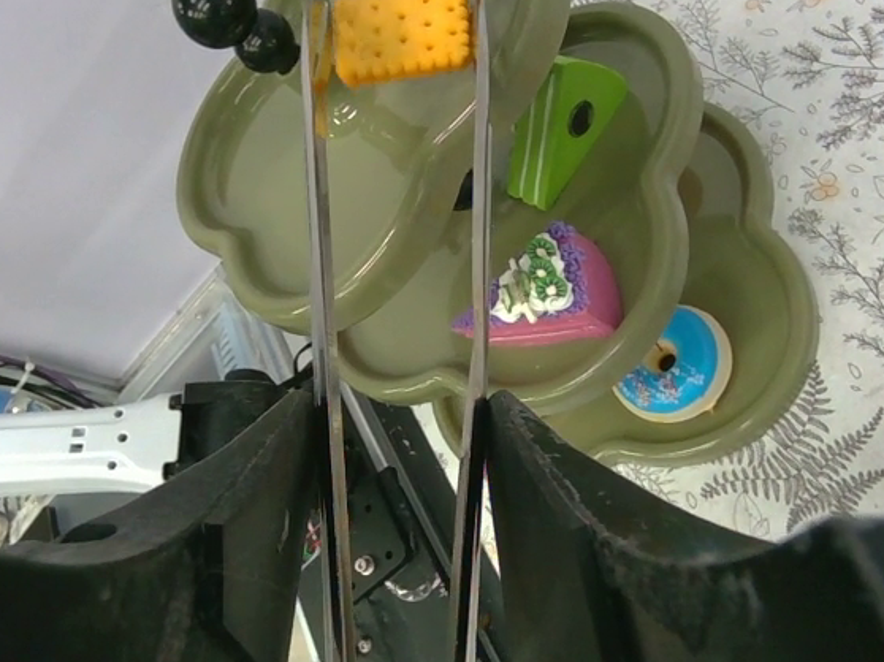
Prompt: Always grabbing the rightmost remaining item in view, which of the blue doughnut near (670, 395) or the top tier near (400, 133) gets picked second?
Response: the top tier

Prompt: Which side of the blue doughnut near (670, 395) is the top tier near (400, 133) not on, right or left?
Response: right

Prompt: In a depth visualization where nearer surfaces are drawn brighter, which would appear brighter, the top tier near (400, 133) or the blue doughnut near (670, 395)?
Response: the top tier

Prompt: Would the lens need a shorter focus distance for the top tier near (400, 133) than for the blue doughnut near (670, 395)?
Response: yes

